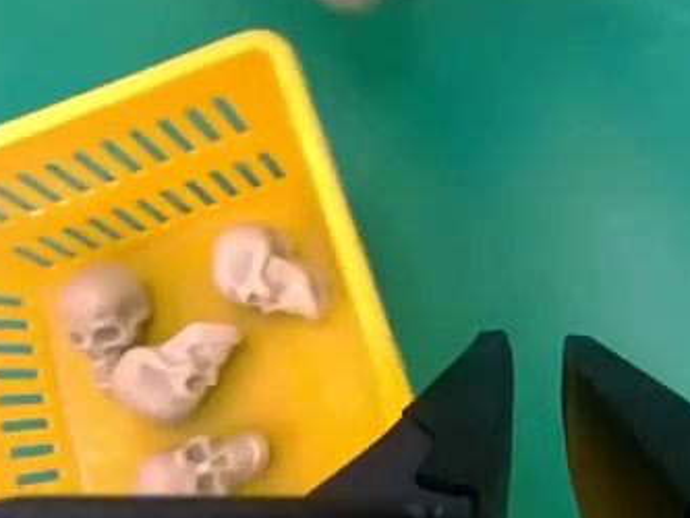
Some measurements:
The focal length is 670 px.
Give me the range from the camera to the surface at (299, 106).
14.7cm

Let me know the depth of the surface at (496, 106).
20.0cm

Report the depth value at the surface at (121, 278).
19.8cm

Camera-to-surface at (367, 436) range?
18.2cm

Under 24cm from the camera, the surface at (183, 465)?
Yes

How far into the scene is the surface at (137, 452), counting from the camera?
19.6cm

